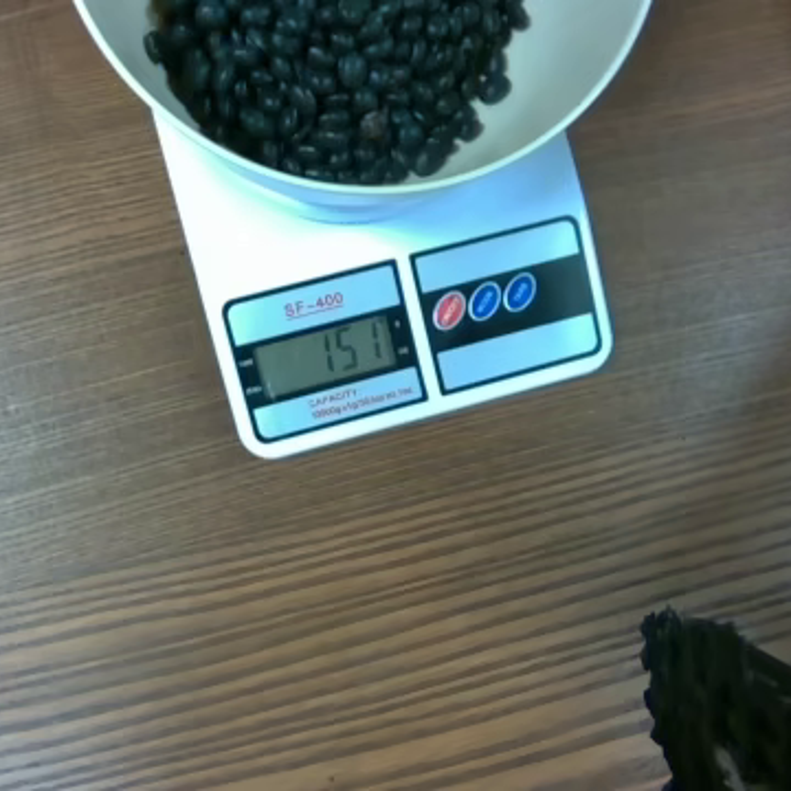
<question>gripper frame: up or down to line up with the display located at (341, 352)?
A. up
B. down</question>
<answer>B. down</answer>
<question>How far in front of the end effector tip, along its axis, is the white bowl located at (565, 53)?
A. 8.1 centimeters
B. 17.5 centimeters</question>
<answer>B. 17.5 centimeters</answer>
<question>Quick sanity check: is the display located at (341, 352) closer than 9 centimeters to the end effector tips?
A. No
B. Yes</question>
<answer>A. No</answer>
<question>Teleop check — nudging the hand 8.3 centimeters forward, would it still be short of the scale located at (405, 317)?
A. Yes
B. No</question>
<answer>A. Yes</answer>
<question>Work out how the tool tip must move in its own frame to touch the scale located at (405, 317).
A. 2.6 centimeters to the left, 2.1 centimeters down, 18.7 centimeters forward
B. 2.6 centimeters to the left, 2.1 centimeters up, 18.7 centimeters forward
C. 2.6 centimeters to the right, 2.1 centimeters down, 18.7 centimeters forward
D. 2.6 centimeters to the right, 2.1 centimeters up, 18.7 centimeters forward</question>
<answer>C. 2.6 centimeters to the right, 2.1 centimeters down, 18.7 centimeters forward</answer>
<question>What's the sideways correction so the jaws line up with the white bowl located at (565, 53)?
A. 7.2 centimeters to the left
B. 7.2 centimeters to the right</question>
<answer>B. 7.2 centimeters to the right</answer>
